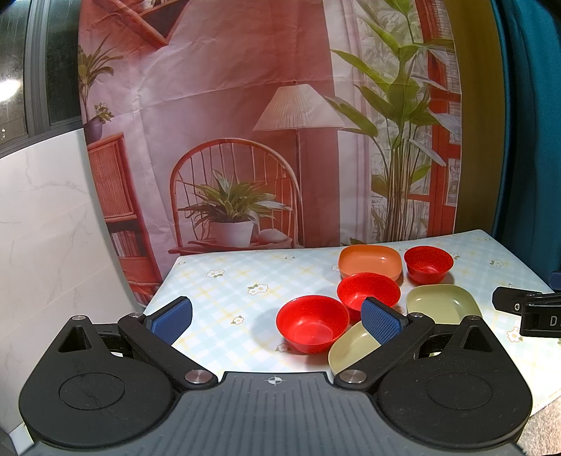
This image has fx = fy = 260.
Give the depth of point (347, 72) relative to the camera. 58.5 cm
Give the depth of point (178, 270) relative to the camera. 71.1 cm
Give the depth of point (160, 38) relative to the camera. 56.7 cm
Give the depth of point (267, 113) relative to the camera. 66.3 cm
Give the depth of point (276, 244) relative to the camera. 84.7 cm
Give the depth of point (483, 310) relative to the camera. 40.2 cm
